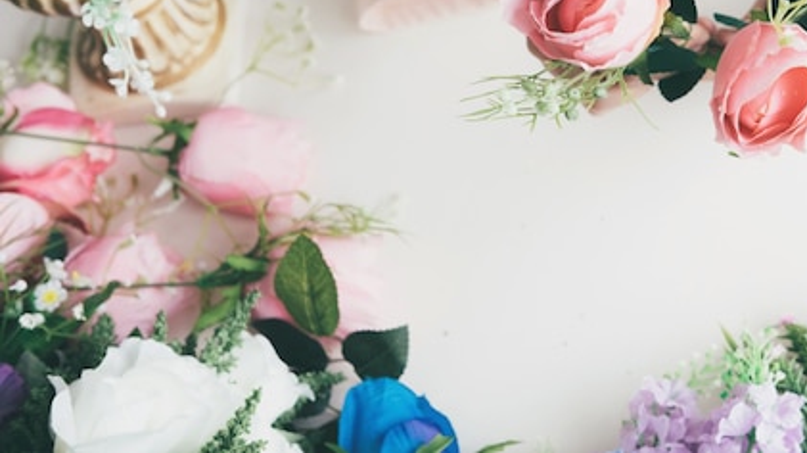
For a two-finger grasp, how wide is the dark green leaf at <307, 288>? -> ~3.5 centimetres.
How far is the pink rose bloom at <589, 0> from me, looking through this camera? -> ~95.8 centimetres.
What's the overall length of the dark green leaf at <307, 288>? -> ~6.5 centimetres.
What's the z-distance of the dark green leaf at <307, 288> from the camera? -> ~113.4 centimetres.
